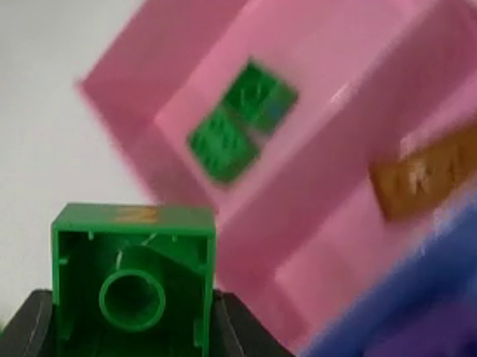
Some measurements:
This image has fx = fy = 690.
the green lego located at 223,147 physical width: 0.039 m.
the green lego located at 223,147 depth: 0.401 m.
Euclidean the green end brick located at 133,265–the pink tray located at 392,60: 0.217 m.
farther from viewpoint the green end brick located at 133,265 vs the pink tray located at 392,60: The pink tray.
